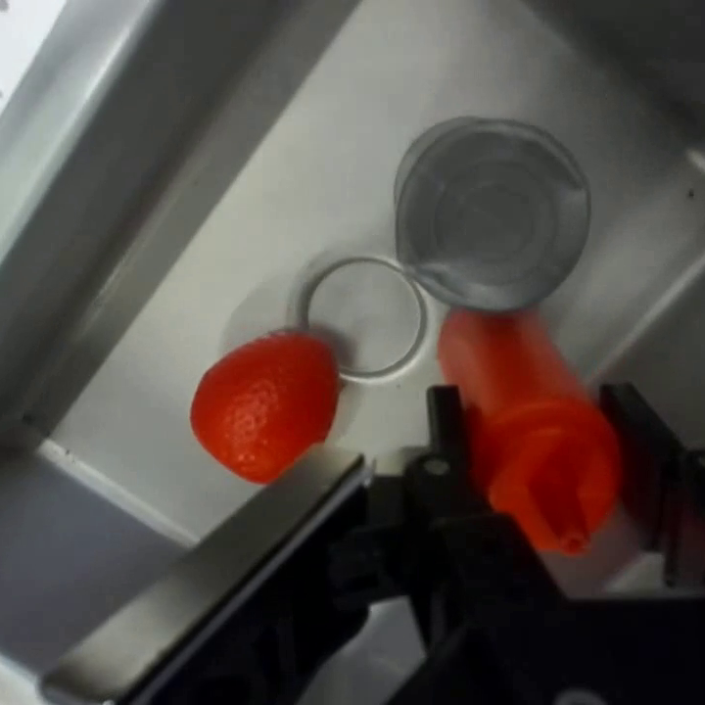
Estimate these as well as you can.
Prompt: For a two-finger grasp, how wide is the dark grey cylindrical container?
Response: Roughly 4.1 cm.

Prompt: What's the distance to the sink from the camera position?
Response: The camera is 21.3 cm from the sink.

Prompt: What's nearer the camera in this picture, the dark grey cylindrical container or the rounded red toy fruit?
Response: It looks like the dark grey cylindrical container is nearer.

Prompt: Compute the norm of the vector from the sink at [312, 176] to the rounded red toy fruit at [268, 406].
Response: 6.9 cm

Prompt: How far is the small orange-red toy sauce bottle from where the picture was taken?
Response: The camera is 14.4 cm from the small orange-red toy sauce bottle.

